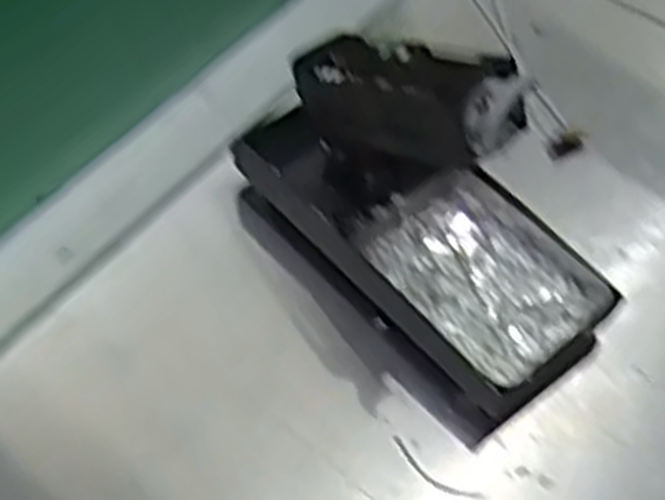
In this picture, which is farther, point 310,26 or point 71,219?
point 310,26

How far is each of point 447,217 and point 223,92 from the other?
12.9 centimetres

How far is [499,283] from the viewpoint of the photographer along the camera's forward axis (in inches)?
17.08

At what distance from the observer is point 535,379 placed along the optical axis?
40.5 cm

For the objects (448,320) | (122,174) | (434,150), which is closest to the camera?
(434,150)

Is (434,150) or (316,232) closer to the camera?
(434,150)

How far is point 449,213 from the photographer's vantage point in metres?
0.457

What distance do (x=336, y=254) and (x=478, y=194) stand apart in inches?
2.86

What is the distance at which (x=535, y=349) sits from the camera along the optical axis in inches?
16.64

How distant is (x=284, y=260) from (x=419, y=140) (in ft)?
0.395

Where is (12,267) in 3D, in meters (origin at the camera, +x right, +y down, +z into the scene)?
(-0.135, 0.007, 0.433)

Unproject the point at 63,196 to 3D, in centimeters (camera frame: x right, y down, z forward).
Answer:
(-12.0, -2.4, 45.6)

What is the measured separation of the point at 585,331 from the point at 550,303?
0.058 feet

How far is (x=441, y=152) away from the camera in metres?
0.379

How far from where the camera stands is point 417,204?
463 mm

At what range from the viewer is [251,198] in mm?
478

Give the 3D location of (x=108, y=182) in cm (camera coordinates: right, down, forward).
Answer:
(-10.3, -3.1, 47.1)

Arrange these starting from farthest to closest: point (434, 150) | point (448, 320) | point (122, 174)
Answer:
point (122, 174) > point (448, 320) > point (434, 150)

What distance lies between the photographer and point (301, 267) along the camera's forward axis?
474 mm

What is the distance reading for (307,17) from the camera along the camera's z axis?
514 millimetres

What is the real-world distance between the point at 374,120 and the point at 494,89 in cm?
5.6

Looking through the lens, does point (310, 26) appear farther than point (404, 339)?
Yes

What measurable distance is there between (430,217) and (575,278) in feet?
0.222
